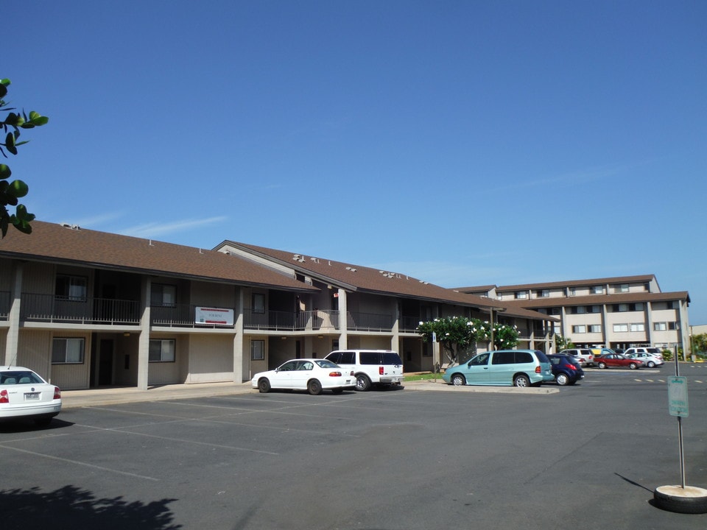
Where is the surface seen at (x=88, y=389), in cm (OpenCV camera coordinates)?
(-1107, 517, 2592)

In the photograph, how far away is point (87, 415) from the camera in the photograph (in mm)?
17656

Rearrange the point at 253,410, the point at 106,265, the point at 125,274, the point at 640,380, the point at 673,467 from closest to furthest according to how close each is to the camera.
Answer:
the point at 673,467 < the point at 253,410 < the point at 106,265 < the point at 125,274 < the point at 640,380

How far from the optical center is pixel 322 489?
8641 mm

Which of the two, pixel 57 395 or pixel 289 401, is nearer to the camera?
pixel 57 395

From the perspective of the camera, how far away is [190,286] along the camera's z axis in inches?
1176

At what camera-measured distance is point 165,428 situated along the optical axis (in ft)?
49.1

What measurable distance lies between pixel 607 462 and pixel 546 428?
13.8ft

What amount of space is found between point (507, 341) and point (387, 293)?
10078 mm

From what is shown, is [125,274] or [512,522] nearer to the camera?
[512,522]

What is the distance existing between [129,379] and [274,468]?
20.7 metres

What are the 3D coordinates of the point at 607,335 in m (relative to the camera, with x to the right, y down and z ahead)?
(31.41, 8.71, 77.00)

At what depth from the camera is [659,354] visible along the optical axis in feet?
194

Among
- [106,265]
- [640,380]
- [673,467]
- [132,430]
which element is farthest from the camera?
[640,380]

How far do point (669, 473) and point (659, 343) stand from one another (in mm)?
72779

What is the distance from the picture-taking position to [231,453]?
11727 millimetres

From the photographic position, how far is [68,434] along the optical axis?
1395cm

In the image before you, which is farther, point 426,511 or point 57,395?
point 57,395

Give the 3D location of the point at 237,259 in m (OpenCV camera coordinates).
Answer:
(-6.92, -0.33, 37.12)

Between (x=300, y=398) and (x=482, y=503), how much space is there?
15878 millimetres

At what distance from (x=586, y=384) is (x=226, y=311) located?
18609 millimetres

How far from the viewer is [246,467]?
10391 millimetres

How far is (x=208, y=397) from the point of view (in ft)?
77.5
